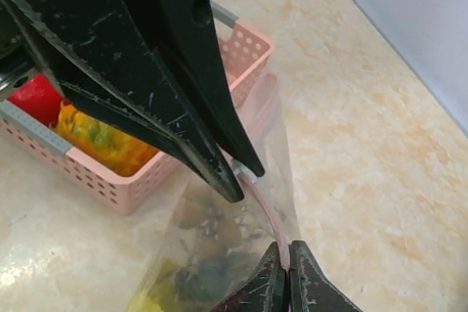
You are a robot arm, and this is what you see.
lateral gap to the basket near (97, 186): 199 mm to the left
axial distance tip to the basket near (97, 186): 206 mm
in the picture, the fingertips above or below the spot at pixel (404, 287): above
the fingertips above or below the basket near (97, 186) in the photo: below
